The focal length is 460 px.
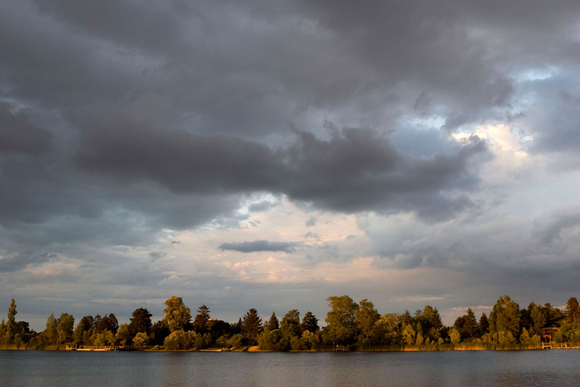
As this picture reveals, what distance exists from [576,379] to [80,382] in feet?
205

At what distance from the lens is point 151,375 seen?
238 ft

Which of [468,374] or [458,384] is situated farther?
[468,374]

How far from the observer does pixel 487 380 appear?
57625 millimetres

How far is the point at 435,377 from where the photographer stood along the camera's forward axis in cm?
6316

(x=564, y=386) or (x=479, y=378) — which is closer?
(x=564, y=386)

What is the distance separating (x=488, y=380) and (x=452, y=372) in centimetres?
1272

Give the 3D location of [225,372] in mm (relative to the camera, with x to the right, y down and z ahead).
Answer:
(-10685, 29800, 76688)

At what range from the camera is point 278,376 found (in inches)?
2717

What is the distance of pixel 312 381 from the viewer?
6131cm

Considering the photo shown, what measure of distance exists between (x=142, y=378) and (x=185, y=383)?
10305mm

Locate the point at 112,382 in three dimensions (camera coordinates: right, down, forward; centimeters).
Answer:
(-2355, 2508, 6103)

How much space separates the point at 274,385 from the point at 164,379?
17.8 m

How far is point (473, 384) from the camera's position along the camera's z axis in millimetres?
53438

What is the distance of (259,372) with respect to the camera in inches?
3000

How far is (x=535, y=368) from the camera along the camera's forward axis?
72188mm

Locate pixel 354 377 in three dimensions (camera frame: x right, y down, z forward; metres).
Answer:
(9.13, 25.94, 64.88)

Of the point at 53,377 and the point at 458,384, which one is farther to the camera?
the point at 53,377

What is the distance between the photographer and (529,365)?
259 feet

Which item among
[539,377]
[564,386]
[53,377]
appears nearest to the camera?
[564,386]

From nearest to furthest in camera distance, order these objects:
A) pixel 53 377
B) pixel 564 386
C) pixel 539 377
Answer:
pixel 564 386
pixel 539 377
pixel 53 377

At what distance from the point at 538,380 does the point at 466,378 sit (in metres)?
8.63

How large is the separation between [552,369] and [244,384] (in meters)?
47.4
